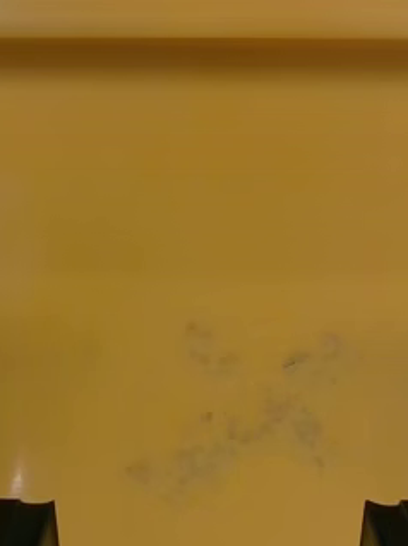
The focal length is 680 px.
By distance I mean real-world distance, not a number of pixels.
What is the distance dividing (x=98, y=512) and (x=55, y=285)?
95 mm

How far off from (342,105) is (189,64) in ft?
0.168

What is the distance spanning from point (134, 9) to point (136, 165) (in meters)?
0.082

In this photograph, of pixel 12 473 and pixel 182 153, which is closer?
pixel 182 153

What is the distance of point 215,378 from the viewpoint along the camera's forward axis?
0.829 feet

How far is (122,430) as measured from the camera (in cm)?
26.2

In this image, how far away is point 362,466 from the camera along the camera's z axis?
0.264 meters

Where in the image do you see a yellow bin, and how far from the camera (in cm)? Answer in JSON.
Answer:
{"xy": [228, 210], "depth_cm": 22.9}

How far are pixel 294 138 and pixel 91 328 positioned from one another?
98 millimetres

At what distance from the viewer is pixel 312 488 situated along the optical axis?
269mm

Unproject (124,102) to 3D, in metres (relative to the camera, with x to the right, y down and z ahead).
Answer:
(-0.026, -0.056, 0.217)

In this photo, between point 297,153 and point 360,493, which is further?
point 360,493

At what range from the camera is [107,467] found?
26.8cm

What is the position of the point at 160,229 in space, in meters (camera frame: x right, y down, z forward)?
(-0.015, -0.015, 0.233)

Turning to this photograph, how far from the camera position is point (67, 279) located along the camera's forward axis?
240 millimetres

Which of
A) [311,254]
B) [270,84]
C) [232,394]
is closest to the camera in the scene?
[270,84]

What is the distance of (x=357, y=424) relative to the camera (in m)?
0.258

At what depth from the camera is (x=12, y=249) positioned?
9.35 inches
